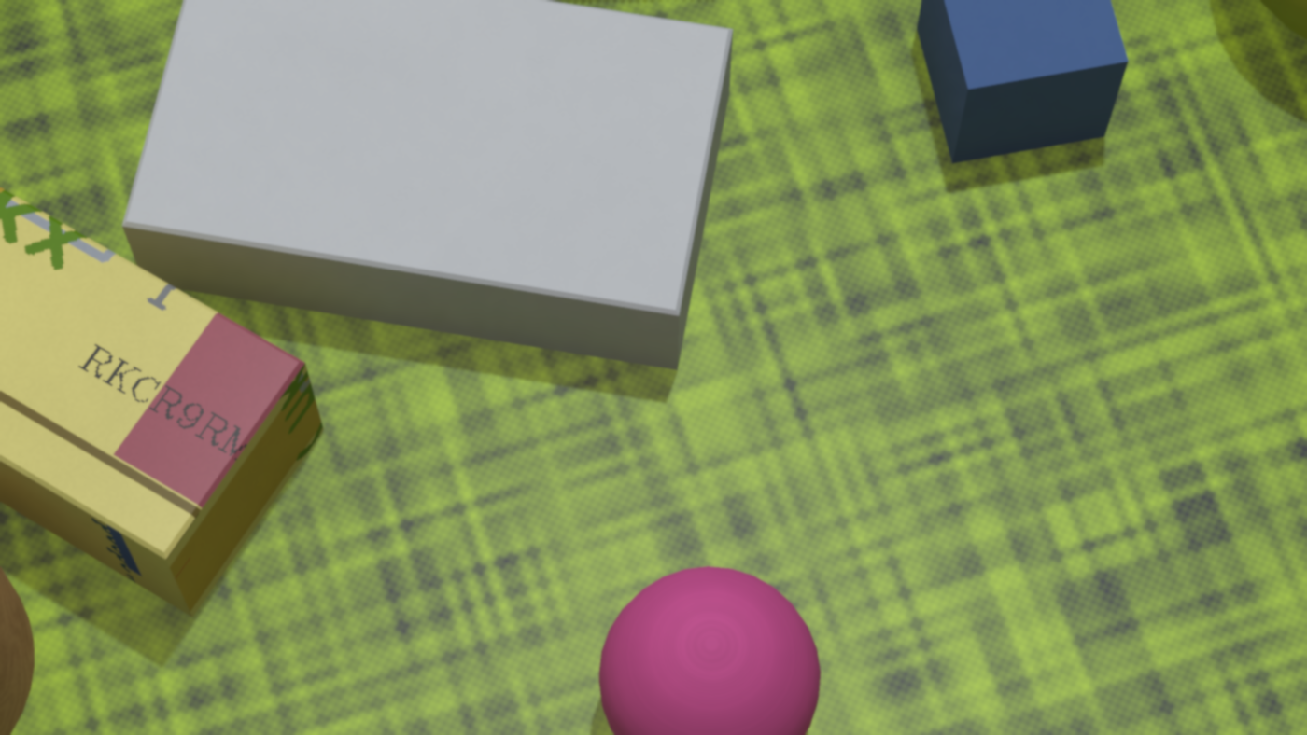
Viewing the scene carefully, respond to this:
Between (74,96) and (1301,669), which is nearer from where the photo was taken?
(1301,669)

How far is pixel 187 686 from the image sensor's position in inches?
22.13

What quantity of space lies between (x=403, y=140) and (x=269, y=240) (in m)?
0.033

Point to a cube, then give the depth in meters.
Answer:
(1021,72), 0.577 meters

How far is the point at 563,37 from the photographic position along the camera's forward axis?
58.4cm

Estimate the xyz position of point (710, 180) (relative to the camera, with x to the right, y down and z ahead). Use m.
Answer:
(0.012, -0.038, 0.595)

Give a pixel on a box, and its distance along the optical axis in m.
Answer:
(439,166), 0.573 m

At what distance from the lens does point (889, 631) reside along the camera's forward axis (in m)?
0.566

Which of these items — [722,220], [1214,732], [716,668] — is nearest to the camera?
[716,668]

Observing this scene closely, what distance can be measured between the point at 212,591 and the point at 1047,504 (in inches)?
6.46

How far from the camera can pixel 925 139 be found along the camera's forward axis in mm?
608

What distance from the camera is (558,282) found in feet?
1.849

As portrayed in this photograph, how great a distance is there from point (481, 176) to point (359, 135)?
0.084ft

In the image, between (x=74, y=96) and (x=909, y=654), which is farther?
(x=74, y=96)

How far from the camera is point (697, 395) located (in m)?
0.586

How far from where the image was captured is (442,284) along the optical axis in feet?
1.862

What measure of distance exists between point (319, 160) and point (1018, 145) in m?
0.144

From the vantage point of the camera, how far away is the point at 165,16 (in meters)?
0.619

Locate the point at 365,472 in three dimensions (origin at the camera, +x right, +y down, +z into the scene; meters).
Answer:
(-0.057, 0.021, 0.579)
